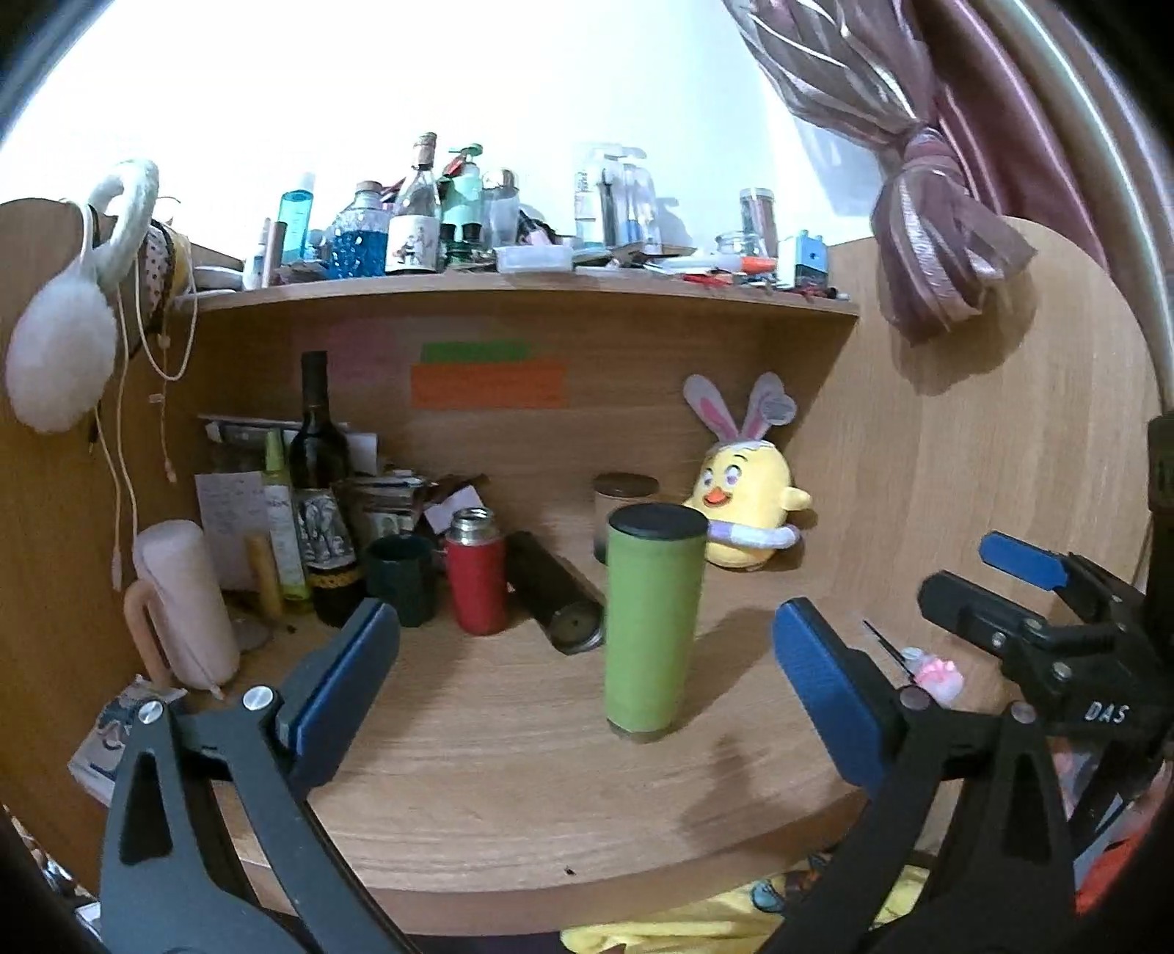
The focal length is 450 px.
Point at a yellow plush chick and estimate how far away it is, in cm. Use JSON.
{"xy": [743, 485], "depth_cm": 56.4}
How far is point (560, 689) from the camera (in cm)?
37.2
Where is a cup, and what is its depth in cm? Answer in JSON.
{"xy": [401, 574], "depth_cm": 42.5}
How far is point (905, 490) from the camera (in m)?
0.40
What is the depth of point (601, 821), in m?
0.23
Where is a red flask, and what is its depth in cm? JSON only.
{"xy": [475, 544], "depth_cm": 42.4}
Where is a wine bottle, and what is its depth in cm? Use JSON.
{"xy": [413, 233], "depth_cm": 36.4}
